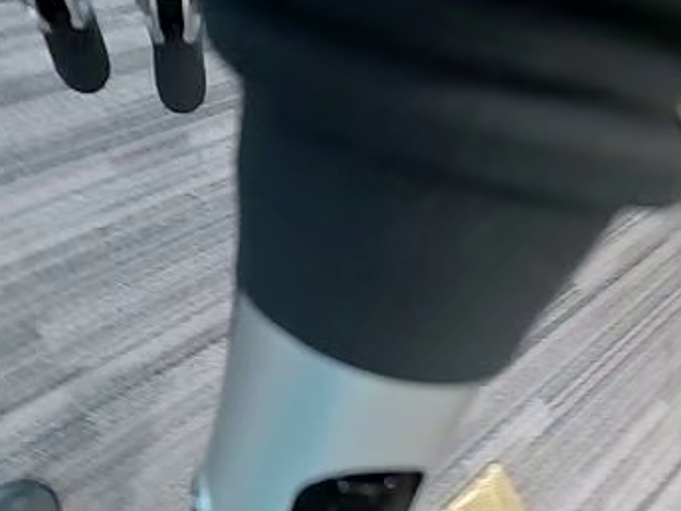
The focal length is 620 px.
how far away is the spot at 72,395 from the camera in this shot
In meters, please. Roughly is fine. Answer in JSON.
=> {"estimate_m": 0.57}
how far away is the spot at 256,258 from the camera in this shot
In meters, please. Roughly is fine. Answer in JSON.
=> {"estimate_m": 0.09}
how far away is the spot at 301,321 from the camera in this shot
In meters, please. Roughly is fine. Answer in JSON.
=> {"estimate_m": 0.09}
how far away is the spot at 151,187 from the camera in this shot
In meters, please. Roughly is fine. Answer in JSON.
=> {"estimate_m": 0.68}
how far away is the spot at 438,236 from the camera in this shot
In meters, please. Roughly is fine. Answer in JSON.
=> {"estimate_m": 0.08}
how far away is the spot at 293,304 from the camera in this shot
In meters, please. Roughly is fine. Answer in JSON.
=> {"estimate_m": 0.09}
